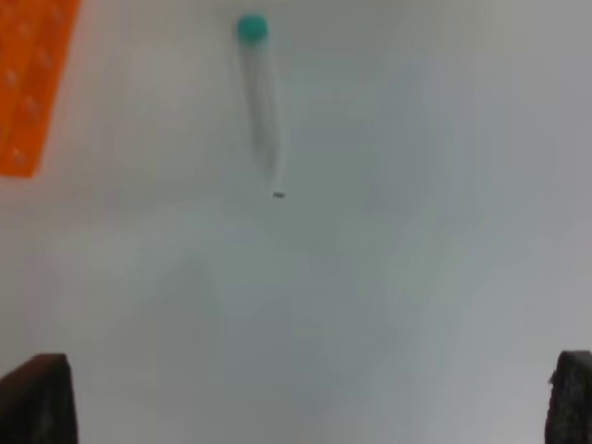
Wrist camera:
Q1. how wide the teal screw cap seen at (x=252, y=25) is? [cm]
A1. 2.2 cm.

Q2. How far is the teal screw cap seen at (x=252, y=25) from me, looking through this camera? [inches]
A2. 17.7 in.

